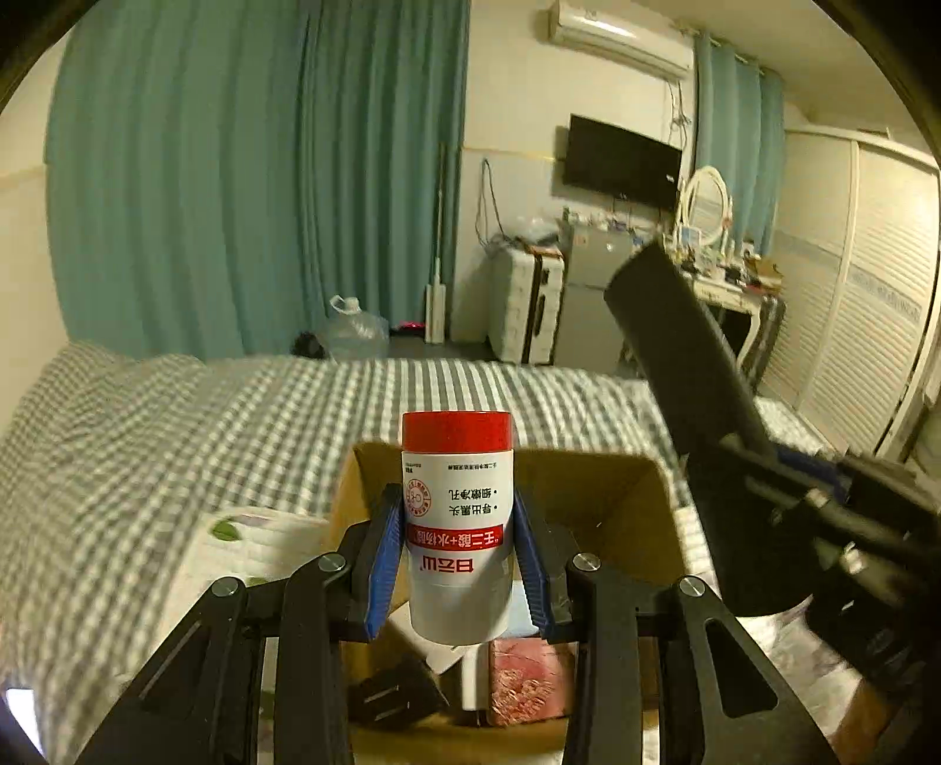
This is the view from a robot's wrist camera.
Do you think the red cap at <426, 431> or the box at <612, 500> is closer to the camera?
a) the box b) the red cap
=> b) the red cap
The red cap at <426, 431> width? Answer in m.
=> 0.012 meters
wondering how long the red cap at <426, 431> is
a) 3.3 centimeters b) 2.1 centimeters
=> a) 3.3 centimeters
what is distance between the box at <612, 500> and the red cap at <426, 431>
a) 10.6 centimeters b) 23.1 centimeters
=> b) 23.1 centimeters
